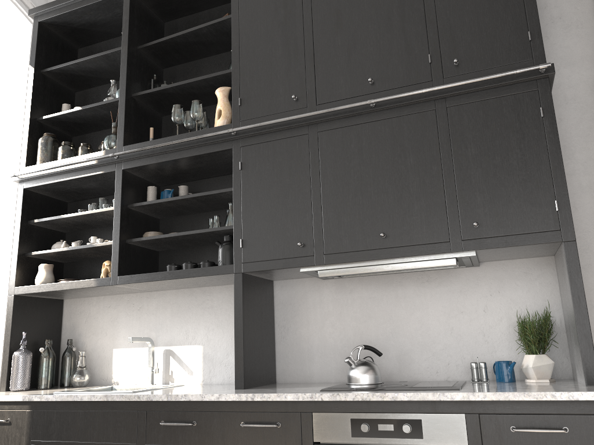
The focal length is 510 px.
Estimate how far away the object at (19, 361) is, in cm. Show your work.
Endpoints: (24, 331), (19, 391)
True span: about 36.3 cm
Span in pixels = sqrt((24 - 19)^2 + (391 - 331)^2) = 60 px
Distance from the camera = focal length * true span / span in pixels = 510 * 36.3 / 60 = 308.6 cm
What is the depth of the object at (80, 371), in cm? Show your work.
Endpoints: (84, 351), (74, 387)
True span: about 23.6 cm
Span in pixels = sqrt((84 - 74)^2 + (387 - 351)^2) = 37 px
Distance from the camera = focal length * true span / span in pixels = 510 * 23.6 / 37 = 325.3 cm
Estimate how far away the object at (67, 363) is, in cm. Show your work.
Endpoints: (70, 338), (66, 387)
True span: about 31.6 cm
Span in pixels = sqrt((70 - 66)^2 + (387 - 338)^2) = 49 px
Distance from the camera = focal length * true span / span in pixels = 510 * 31.6 / 49 = 328.9 cm
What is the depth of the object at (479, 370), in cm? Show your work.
Endpoints: (478, 361), (478, 382)
True span: about 9.7 cm
Span in pixels = 382 - 361 = 21 px
Distance from the camera = focal length * true span / span in pixels = 510 * 9.7 / 21 = 235.6 cm
